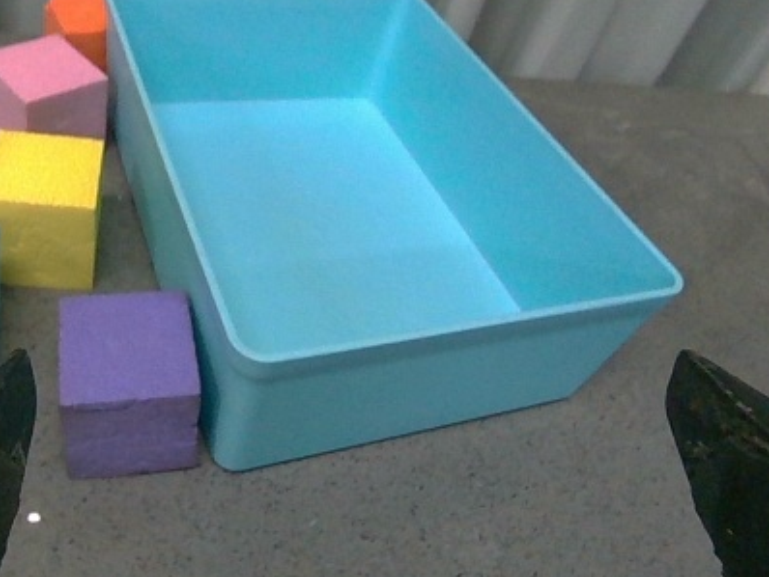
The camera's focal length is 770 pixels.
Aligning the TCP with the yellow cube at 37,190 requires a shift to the left.
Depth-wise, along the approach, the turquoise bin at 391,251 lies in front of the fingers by 34.0 centimetres.
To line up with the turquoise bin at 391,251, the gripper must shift right.
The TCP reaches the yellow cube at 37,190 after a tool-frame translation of 12.8 centimetres to the left, 12.1 centimetres down and 26.2 centimetres forward.
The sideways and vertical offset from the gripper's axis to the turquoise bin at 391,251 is 6.7 centimetres to the right and 21.0 centimetres down.
